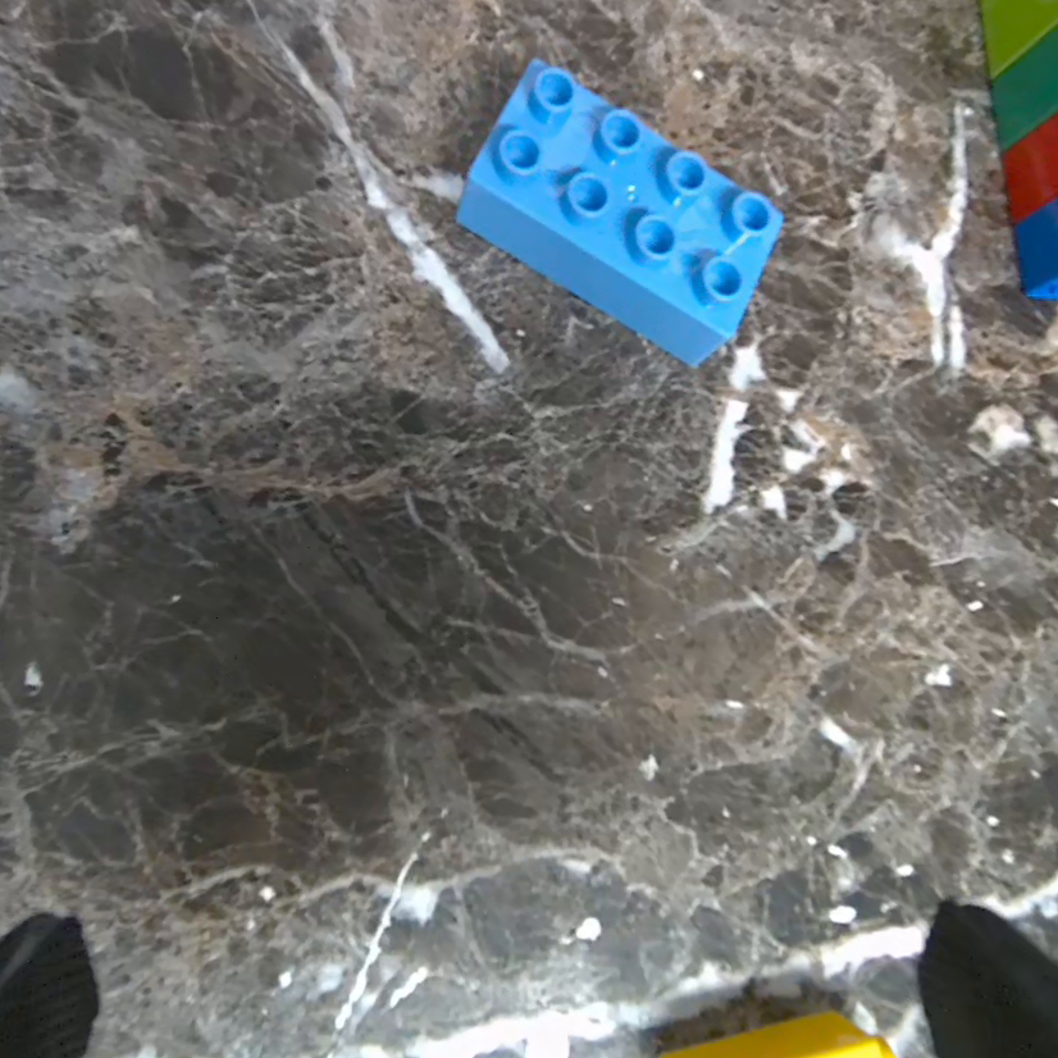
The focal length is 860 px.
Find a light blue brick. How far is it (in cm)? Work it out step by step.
Pixel: (612, 210)
Endpoints: (492, 134), (751, 297)
Size in the image = √((751 − 492)² + (297 − 134)²) = 306 px
Actual size ≈ 6.1 cm
Distance from the camera = focal length × actual size ÷ size in the image = 860 × 6.1 ÷ 306 = 17.1 cm
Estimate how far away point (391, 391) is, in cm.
18.3
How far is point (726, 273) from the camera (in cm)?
18.0
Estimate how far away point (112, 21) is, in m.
0.189
